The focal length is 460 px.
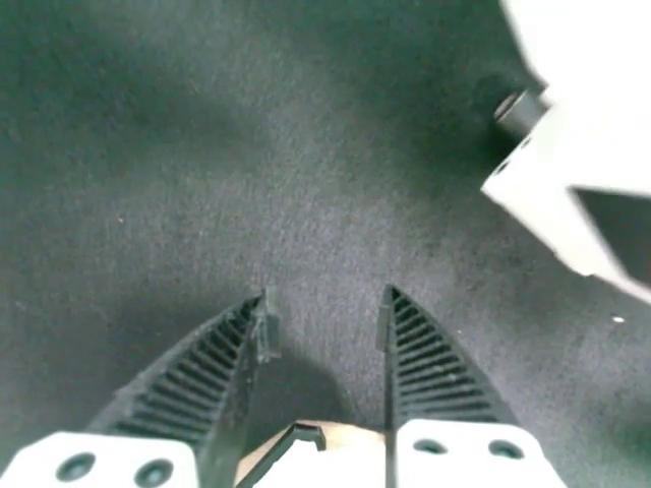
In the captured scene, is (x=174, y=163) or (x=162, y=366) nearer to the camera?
(x=162, y=366)

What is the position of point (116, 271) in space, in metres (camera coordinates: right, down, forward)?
(-0.089, 0.013, 0.196)

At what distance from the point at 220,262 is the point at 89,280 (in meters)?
0.057

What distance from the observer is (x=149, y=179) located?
190 millimetres

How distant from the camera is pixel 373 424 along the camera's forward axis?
201 mm

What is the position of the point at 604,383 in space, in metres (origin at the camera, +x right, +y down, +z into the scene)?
(0.118, 0.060, 0.196)

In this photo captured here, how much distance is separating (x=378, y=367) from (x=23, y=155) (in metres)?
0.172

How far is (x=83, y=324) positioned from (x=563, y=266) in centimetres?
20.4

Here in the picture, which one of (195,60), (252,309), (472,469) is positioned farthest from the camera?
(195,60)

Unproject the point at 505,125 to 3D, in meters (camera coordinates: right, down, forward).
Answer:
(0.071, -0.046, 0.183)

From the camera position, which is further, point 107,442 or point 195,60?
point 195,60

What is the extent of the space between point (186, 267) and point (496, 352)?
136 mm

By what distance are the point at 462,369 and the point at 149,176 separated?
0.148m

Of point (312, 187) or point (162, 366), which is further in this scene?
point (312, 187)

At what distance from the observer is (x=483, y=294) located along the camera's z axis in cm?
19.1

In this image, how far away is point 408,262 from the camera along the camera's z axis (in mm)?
190

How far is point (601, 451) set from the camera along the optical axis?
0.656 feet

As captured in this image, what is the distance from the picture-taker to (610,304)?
0.627 feet

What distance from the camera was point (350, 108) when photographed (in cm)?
18.4

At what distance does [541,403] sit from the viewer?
0.647ft

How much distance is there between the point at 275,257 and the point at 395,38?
100mm

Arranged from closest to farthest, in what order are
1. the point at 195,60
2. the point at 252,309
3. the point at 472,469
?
the point at 472,469 → the point at 252,309 → the point at 195,60

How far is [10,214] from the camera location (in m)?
0.193
